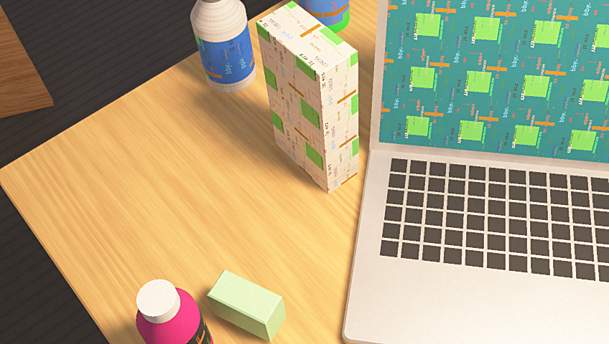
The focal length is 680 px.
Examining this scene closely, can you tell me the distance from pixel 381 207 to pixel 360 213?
21 mm

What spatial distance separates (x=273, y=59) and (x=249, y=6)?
129.7 cm

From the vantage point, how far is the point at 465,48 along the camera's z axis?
0.616m

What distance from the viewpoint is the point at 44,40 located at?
181.4 cm

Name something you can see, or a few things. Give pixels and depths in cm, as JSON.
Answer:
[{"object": "bottle", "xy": [169, 315], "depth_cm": 50.4}, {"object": "box", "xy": [312, 94], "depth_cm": 56.9}, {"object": "block", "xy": [247, 305], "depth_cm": 56.5}]

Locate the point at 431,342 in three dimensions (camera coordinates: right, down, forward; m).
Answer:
(0.106, 0.143, 0.566)

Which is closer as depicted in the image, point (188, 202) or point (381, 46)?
point (381, 46)

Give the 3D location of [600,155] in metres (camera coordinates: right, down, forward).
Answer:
(0.281, -0.016, 0.645)

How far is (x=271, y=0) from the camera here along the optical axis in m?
1.844

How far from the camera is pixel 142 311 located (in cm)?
49.9

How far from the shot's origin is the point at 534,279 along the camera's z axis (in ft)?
1.945

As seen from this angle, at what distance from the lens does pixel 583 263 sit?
59.8 centimetres

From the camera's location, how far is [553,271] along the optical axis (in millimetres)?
596

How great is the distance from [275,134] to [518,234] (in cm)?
25.8

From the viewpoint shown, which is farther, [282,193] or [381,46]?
[282,193]

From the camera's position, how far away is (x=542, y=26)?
593 millimetres

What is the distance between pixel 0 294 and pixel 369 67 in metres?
0.986

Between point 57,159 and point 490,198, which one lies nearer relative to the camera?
point 490,198
